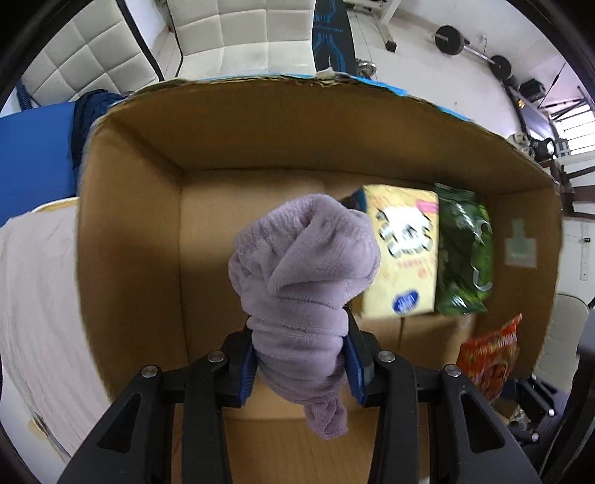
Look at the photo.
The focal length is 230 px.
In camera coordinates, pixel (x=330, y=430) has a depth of 94 millimetres.
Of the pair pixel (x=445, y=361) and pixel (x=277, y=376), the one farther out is pixel (x=445, y=361).
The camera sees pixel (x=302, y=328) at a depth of 80 millimetres.
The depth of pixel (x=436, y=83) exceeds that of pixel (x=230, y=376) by 879 millimetres.
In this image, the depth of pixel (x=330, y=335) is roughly 82 millimetres.
